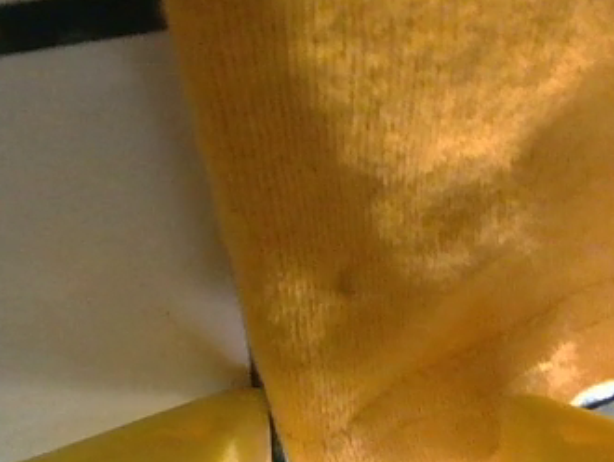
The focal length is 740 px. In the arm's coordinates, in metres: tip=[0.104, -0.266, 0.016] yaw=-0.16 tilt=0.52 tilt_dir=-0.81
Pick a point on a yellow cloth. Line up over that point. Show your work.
Yellow cloth: pixel (570, 10)
Going straight down, the gripper lands at: (375, 406)
Offset right in the image ≈ 0.023 m
Offset up in the image ≈ 0.051 m
Image right, in the arm's axes = (cos(yaw), sin(yaw)) = (cos(-0.16), sin(-0.16)) = (0.987, -0.159)
Image up, in the arm's axes = (-sin(yaw), cos(yaw)) = (0.159, 0.987)
Move = offset right * image right + offset up * image up = 0.023 * (0.987, -0.159) + 0.051 * (0.159, 0.987) = (0.031, 0.047) m
Goal = tip + move = (0.104, -0.266) + (0.031, 0.047) = (0.135, -0.219) m
Length of the move = sqrt(0.031^2 + 0.047^2) = 0.056 m
Already lined up (within 0.02 m)? 0.056 >= 0.02, so no
